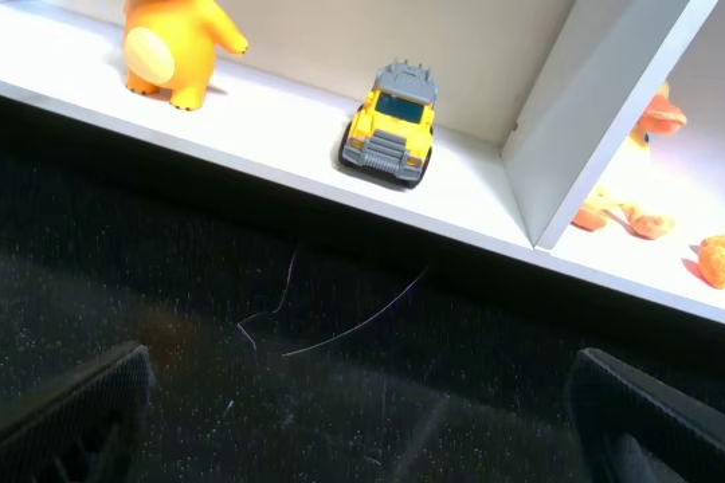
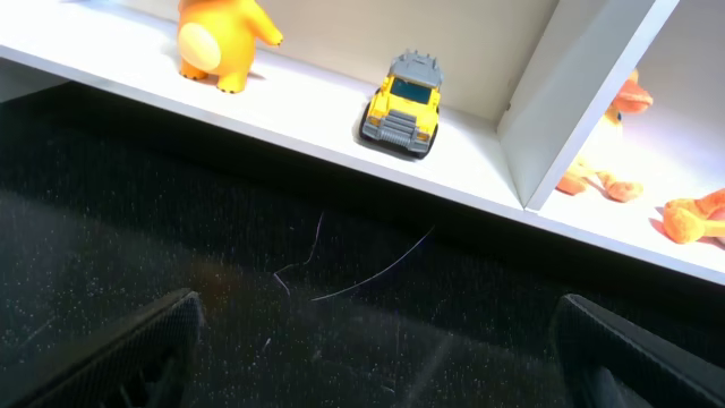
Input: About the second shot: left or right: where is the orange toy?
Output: Right.
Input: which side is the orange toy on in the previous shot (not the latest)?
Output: Left.
